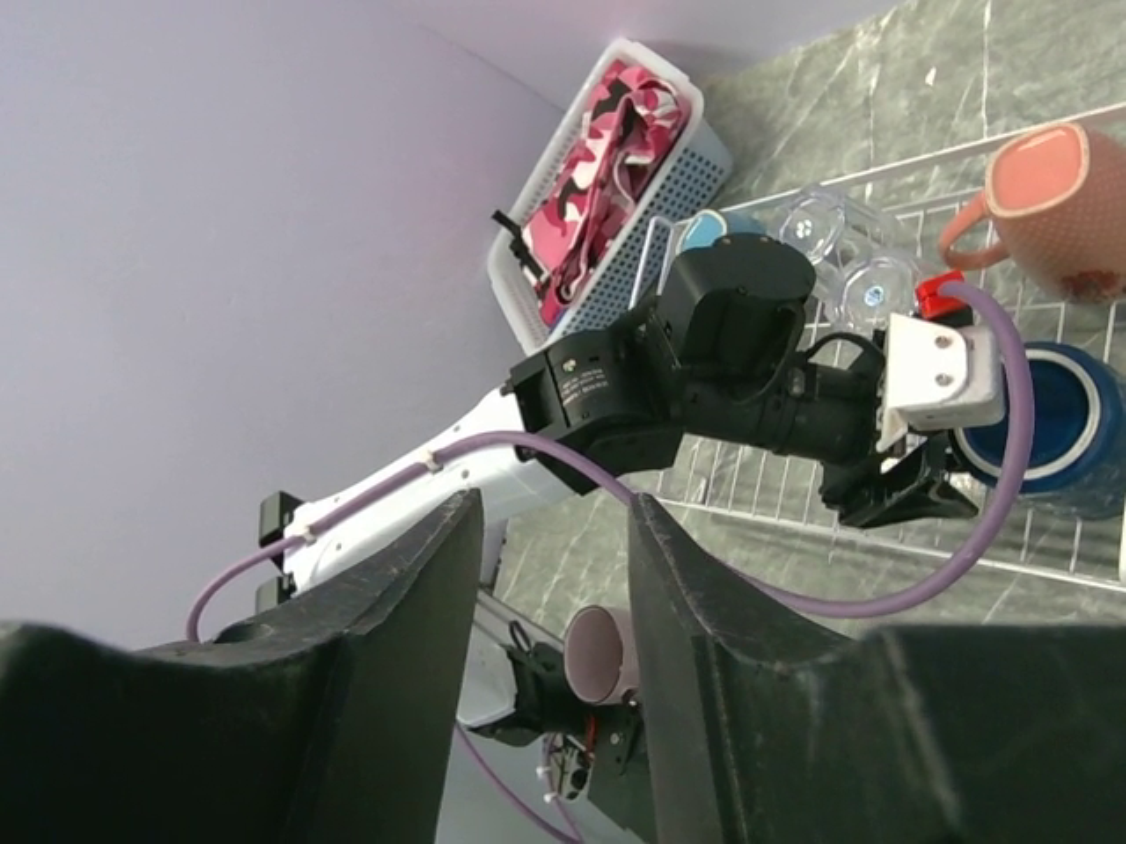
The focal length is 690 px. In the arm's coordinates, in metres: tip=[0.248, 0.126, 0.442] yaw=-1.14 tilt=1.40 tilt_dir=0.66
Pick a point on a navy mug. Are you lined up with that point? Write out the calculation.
Navy mug: pixel (1077, 465)
Spot straight below the gripper: right of the picture
Gap right in the picture ≈ 0.012 m, after correcting for the viewing angle (in raw pixels, the point is left of the landing spot)
Gap up in the picture ≈ 0.072 m
Picture right, in the arm's axes = (cos(yaw), sin(yaw)) = (cos(-1.14), sin(-1.14)) = (0.418, -0.909)
Picture up, in the arm's axes = (-sin(yaw), cos(yaw)) = (0.909, 0.418)
Move = gap right × picture right + gap up × picture up = 0.012 × (0.418, -0.909) + 0.072 × (0.909, 0.418) = (0.070, 0.019) m
Target = tip + move = (0.248, 0.126) + (0.070, 0.019) = (0.318, 0.145) m
Length of the move = √(0.070² + 0.019²) = 0.073 m
Lined up (within 0.02 m)? 0.073 ≥ 0.02, so no
